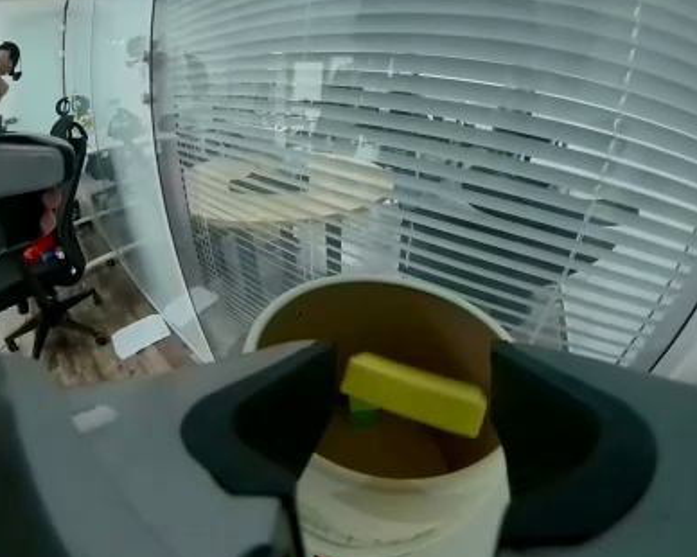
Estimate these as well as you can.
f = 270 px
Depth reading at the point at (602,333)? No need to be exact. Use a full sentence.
From where the picture was taken, the point at (602,333) is about 26 cm away.
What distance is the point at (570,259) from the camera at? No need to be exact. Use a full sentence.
The point at (570,259) sits 25 cm from the camera.
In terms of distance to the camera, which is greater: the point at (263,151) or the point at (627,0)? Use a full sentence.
In this photo, of the point at (263,151) and the point at (627,0), the more distant one is the point at (263,151).
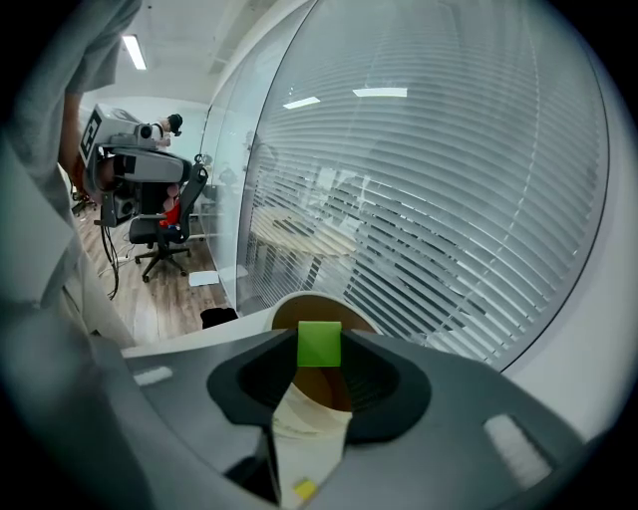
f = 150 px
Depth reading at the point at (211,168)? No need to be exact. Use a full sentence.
From where the picture was taken, the point at (211,168) is about 119 cm away.
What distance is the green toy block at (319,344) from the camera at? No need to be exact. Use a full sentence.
The green toy block at (319,344) sits 10 cm from the camera.
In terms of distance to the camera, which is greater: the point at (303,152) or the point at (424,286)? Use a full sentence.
In this photo, of the point at (303,152) and the point at (424,286), the more distant one is the point at (303,152).
